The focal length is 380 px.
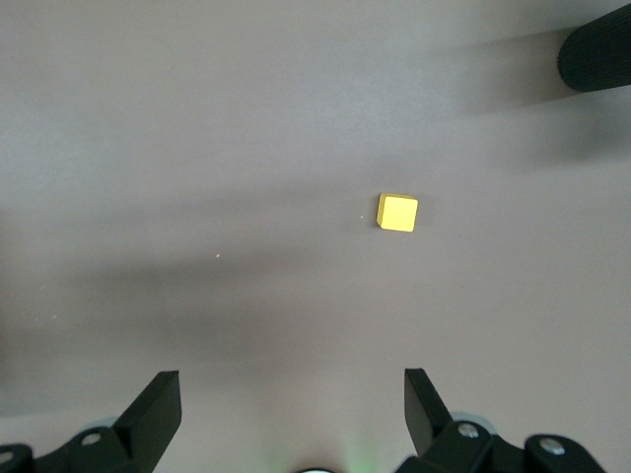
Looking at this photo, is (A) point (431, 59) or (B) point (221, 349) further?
(B) point (221, 349)

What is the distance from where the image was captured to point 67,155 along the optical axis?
23.71 inches

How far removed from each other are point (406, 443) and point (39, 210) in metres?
0.778

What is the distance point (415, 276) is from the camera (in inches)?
25.62

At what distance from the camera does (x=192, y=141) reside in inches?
23.55

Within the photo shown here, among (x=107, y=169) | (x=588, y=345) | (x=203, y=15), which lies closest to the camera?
(x=203, y=15)

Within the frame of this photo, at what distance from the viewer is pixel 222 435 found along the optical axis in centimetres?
72.7

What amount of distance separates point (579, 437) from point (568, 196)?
47.2cm

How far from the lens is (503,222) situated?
628 millimetres

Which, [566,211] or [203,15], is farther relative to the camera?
[566,211]

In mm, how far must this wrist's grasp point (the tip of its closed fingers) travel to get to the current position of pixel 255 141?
491

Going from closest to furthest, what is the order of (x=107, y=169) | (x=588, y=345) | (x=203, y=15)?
(x=203, y=15), (x=107, y=169), (x=588, y=345)

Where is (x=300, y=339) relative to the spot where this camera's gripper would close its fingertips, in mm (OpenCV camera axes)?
(-21, 121, 515)

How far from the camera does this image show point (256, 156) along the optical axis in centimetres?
60.4

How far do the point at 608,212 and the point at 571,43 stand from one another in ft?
0.900

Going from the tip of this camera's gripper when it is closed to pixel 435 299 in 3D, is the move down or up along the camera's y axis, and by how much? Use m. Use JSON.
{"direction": "down", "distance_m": 0.046}

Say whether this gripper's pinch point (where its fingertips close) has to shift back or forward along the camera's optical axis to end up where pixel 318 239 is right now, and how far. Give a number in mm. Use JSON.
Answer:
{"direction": "forward", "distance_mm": 472}

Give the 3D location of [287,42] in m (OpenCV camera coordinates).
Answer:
(-0.046, -0.291, 0.565)

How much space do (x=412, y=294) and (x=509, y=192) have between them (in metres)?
0.229

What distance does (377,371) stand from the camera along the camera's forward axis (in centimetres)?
69.4

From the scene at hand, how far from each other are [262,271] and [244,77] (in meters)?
0.310

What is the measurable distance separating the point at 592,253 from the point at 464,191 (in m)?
0.248

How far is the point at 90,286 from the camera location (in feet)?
2.151

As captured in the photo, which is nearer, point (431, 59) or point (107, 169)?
point (431, 59)

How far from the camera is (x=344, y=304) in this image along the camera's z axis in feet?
2.174

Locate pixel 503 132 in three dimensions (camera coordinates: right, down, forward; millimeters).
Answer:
(291, -166, 594)

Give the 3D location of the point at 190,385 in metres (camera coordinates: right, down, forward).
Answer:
(-0.235, 0.273, 0.701)
